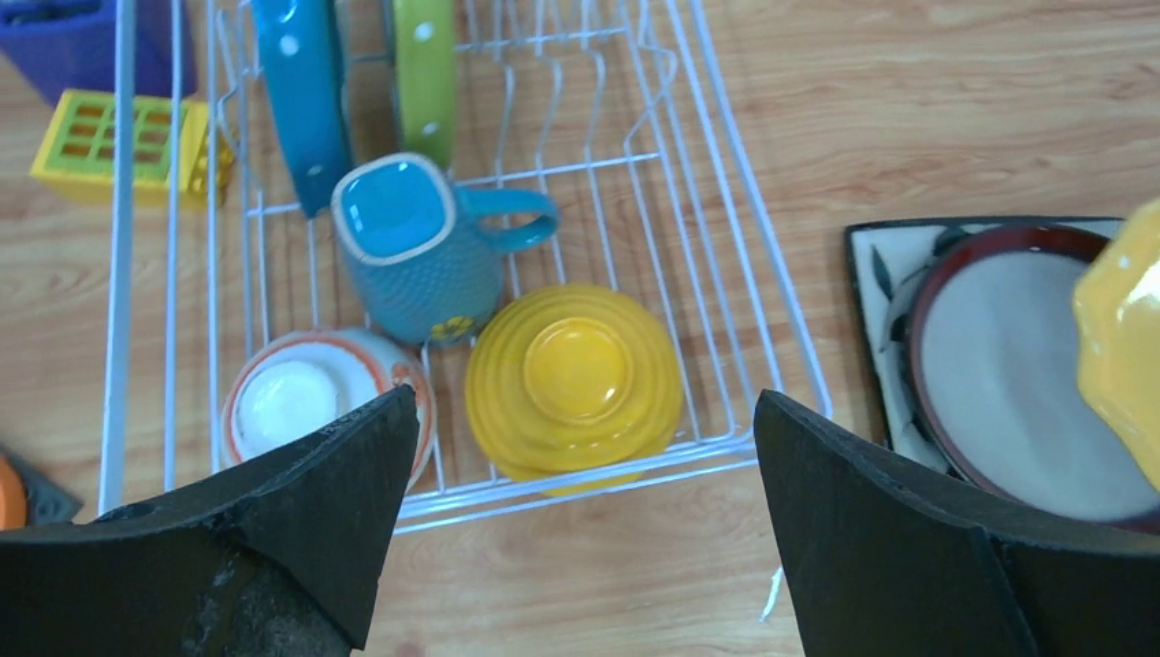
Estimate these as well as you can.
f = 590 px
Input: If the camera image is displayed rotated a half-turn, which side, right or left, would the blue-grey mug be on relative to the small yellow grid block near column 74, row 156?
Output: left
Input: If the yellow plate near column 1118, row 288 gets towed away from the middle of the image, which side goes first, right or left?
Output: right
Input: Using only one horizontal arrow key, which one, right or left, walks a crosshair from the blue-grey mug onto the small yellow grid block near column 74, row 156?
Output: left
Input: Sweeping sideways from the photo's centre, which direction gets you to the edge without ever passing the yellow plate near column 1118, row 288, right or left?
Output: left
